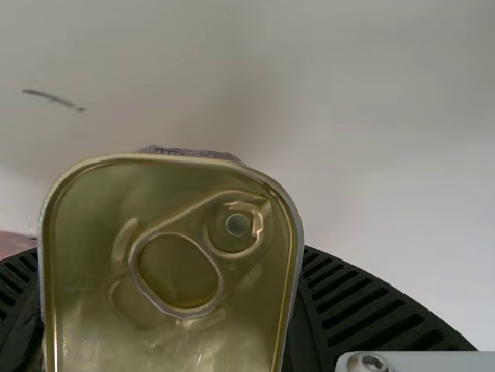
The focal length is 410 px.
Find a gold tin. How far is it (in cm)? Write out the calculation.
Pixel: (172, 254)
Endpoints: (45, 313), (290, 313)
Size in pixels = 290 − 45 = 245 px
Real size ≈ 5.5 cm
Depth = focal length × real size / size in pixels = 410 × 5.5 / 245 = 9.2 cm
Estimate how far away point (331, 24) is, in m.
0.151
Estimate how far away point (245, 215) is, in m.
0.089
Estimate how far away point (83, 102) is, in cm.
14.9
